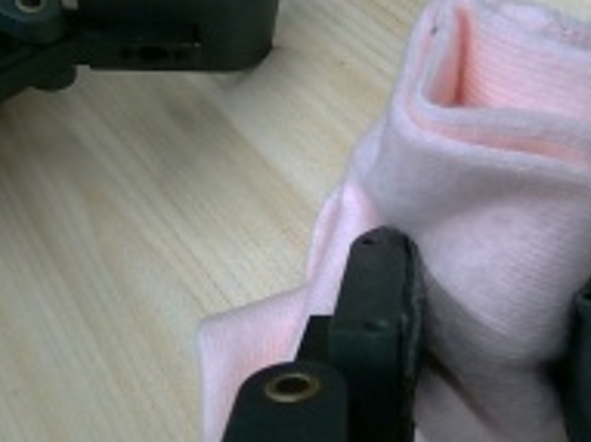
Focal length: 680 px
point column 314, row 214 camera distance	14 centimeters
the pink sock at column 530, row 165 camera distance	7 centimeters
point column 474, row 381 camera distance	8 centimeters
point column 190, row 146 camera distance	17 centimeters
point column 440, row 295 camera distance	8 centimeters
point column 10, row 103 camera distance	21 centimeters
